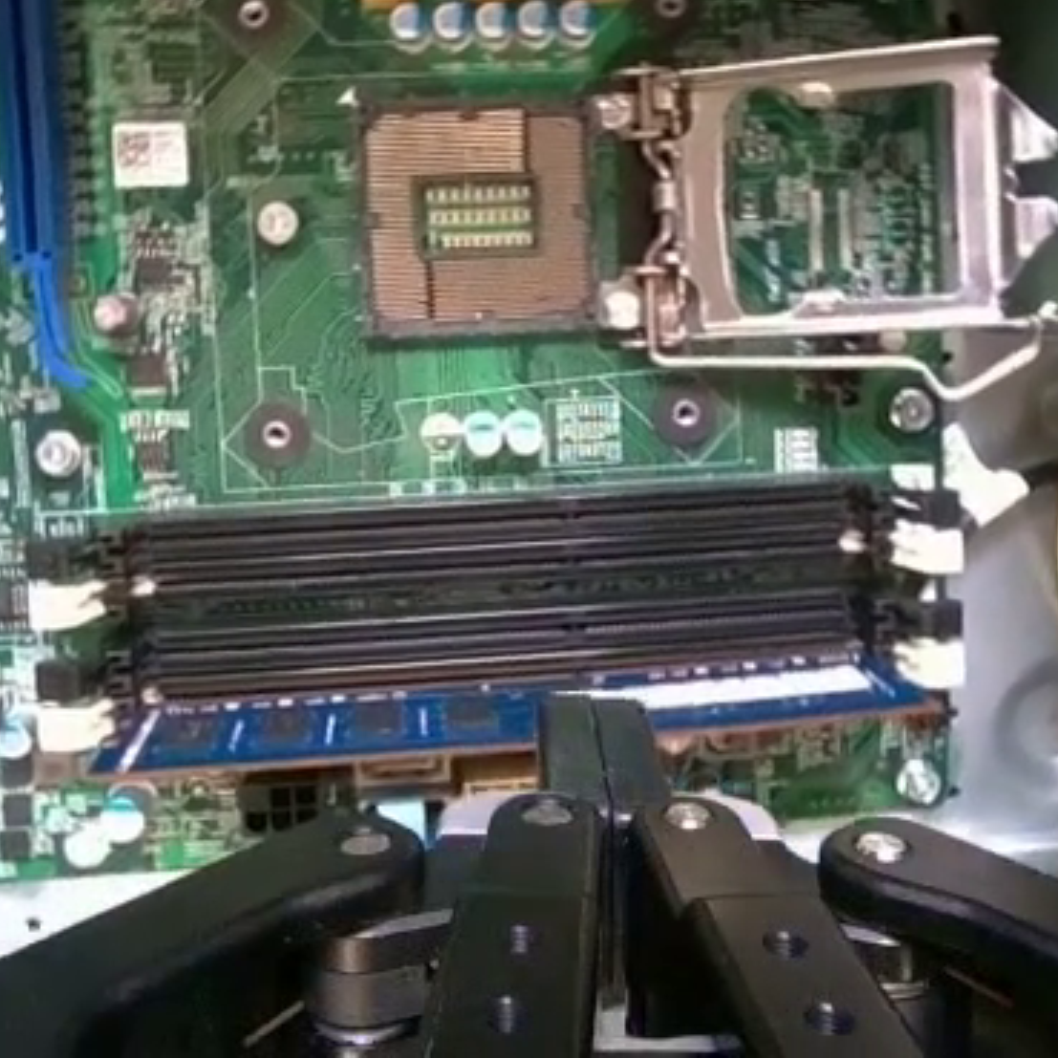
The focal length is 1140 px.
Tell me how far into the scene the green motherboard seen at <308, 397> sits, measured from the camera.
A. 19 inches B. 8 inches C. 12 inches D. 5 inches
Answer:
B
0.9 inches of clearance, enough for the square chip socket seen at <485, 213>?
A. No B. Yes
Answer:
A
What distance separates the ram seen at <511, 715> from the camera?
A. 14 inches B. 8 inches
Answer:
B
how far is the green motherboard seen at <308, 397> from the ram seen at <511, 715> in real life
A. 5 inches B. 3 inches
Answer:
B
